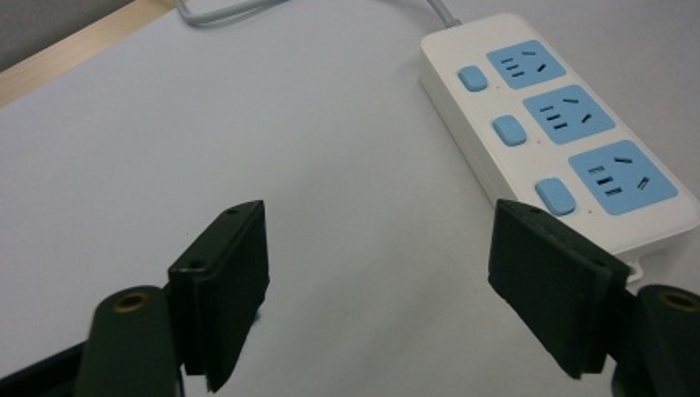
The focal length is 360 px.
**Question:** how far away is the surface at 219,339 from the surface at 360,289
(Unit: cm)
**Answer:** 12.0 cm.

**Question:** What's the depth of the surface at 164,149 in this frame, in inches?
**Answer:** 9.9 in.

